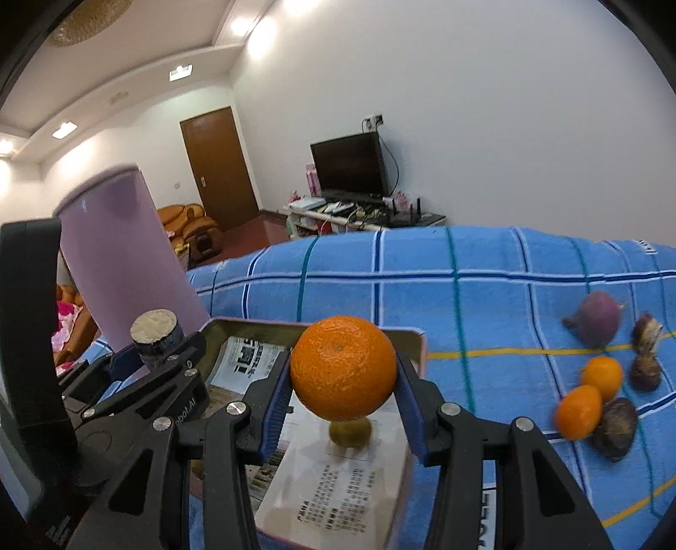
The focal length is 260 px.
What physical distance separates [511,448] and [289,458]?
145mm

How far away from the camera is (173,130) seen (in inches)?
110.34

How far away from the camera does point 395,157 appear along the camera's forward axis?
4.910ft

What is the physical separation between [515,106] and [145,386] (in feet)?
4.54

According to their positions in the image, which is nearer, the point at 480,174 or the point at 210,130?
the point at 480,174

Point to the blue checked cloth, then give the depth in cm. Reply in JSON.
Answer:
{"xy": [486, 295], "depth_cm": 21.8}

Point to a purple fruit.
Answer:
(598, 314)

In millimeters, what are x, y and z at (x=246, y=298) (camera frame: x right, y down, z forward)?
(-112, 8, 294)

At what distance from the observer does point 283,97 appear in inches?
83.22

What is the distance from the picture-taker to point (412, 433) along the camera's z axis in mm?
76

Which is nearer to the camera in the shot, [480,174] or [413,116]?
[480,174]

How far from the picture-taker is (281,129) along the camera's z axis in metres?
2.45

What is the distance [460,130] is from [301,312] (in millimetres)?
1324

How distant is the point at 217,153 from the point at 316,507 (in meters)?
4.49

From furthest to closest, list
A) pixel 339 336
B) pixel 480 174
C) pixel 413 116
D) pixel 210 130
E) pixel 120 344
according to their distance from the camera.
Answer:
1. pixel 210 130
2. pixel 413 116
3. pixel 480 174
4. pixel 120 344
5. pixel 339 336

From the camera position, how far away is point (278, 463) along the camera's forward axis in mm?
147

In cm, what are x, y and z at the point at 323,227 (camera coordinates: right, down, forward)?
(-13.9, -50.0, 198.0)

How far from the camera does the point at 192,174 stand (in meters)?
3.29

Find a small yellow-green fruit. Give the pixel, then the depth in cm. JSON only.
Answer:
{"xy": [350, 432], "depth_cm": 14.6}

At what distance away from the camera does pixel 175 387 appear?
0.10 metres
